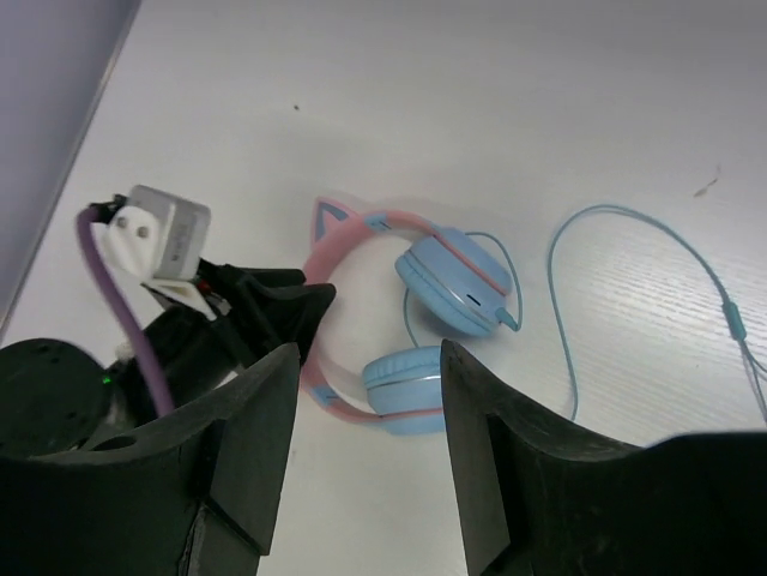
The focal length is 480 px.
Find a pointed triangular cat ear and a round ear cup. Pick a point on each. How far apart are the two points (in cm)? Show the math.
Pointed triangular cat ear: pixel (331, 213), depth ≈ 43.5 cm
Round ear cup: pixel (435, 297), depth ≈ 31.2 cm
Gap in the image plane ≈ 11.2 cm
Depth gap = 43.5 − 31.2 = 12.3 cm
Straight-line distance = √(gap in the image plane² + depth gap²) = √(11.2² + 12.3²) = 16.6 cm
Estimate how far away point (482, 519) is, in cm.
8.4
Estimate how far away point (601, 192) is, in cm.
35.4
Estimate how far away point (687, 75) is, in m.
0.34
